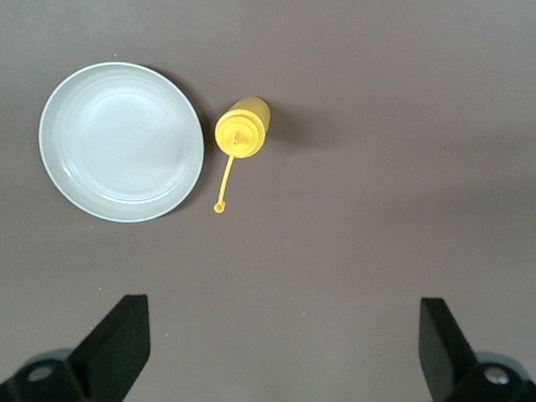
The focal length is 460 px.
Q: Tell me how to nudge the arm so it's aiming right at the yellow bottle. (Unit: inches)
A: 2.3 in left and 1.6 in up
